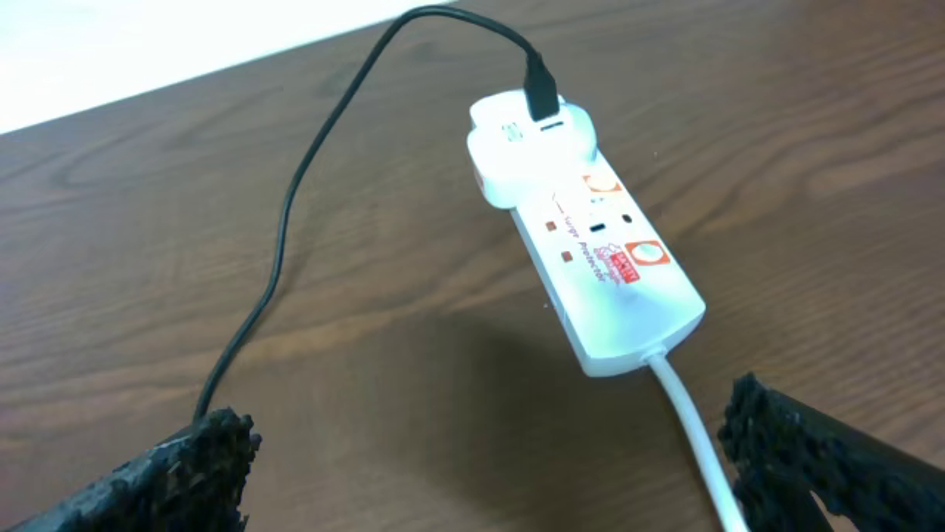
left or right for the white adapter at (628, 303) right
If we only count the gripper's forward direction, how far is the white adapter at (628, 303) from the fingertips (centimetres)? 13.1 cm
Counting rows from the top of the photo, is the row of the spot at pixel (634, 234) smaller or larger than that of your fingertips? smaller
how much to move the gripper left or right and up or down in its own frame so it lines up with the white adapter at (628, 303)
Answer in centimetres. right: 7.7 cm / down: 4.3 cm
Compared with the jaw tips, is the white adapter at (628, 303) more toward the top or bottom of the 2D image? top
